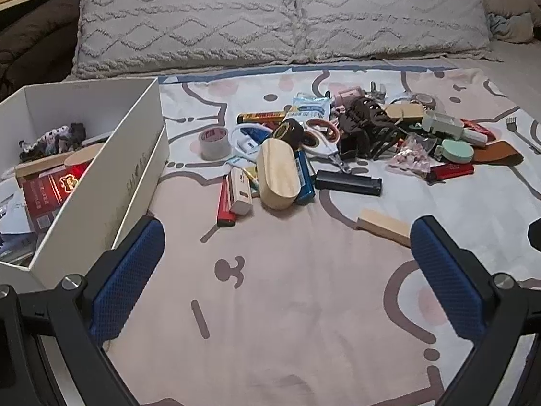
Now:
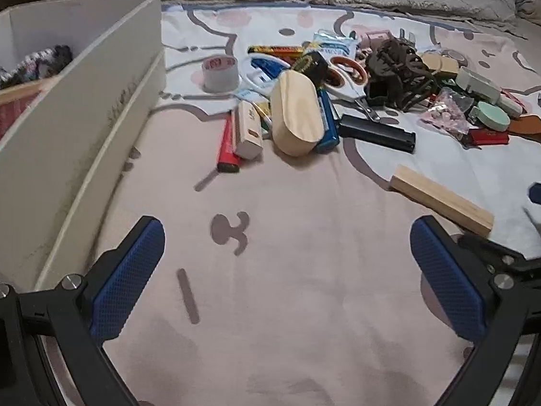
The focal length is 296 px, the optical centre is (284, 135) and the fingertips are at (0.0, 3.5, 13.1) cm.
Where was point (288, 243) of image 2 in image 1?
[274, 277]
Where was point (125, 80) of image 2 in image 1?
[138, 156]
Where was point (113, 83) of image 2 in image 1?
[129, 158]
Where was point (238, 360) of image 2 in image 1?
[238, 364]
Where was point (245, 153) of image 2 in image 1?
[238, 210]
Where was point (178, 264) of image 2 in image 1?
[192, 297]
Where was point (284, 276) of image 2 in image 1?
[272, 302]
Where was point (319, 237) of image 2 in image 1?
[299, 271]
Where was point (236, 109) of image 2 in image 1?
[229, 174]
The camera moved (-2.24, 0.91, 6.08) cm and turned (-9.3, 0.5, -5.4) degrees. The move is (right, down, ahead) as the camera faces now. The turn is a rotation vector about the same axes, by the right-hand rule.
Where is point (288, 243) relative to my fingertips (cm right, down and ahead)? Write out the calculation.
In image 1: (274, 277)
Lens distortion: too large to triangulate
Depth ~ 18.8 cm
Right of the camera ~ 0.3 cm
Down from the camera ~ 7.2 cm
Offset = (right, down, depth) - fingertips = (0.3, 7.2, 18.8) - (0.0, 3.5, 13.1) = (0.3, 3.7, 5.7) cm
Would the fingertips close on that exact spot? no
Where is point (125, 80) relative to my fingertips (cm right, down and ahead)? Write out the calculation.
In image 1: (138, 156)
Lens distortion: too large to triangulate
Depth ~ 22.6 cm
Right of the camera ~ -13.7 cm
Down from the camera ~ -4.7 cm
Offset = (right, down, depth) - fingertips = (-13.7, -4.7, 22.6) - (0.0, 3.5, 13.1) = (-13.7, -8.2, 9.5) cm
Would the fingertips close on that exact spot? no
